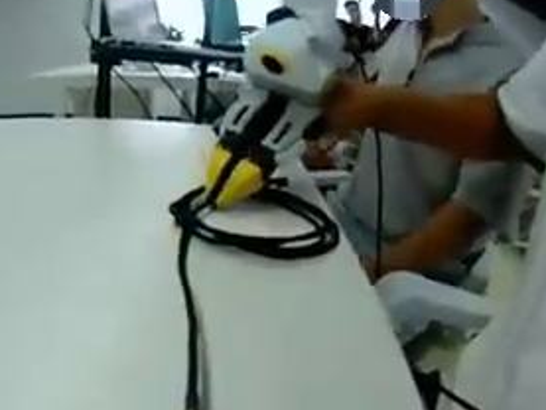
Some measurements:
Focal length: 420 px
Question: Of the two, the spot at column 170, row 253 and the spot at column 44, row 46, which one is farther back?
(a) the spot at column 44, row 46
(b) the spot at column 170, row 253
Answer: a

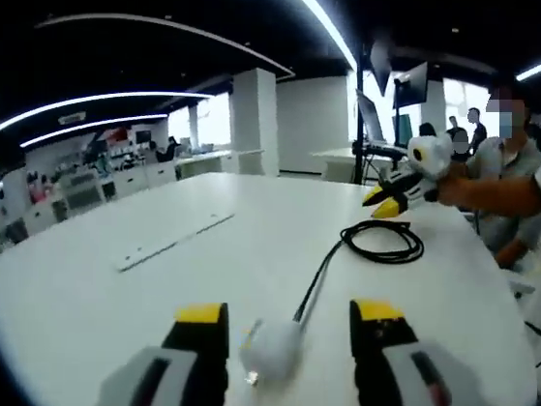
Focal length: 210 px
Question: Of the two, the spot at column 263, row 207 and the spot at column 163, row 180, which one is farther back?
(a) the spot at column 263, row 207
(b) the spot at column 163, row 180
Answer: b

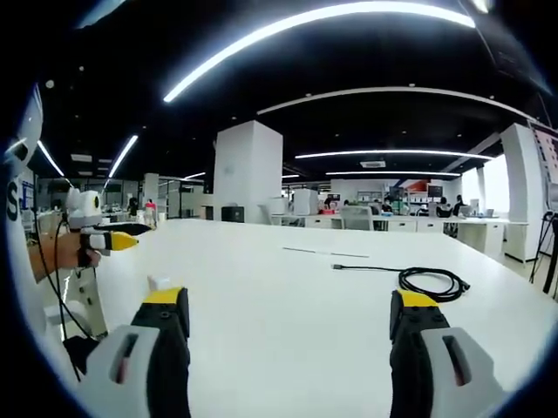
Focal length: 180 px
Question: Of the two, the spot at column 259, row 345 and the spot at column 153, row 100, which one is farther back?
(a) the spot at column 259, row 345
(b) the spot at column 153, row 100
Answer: b

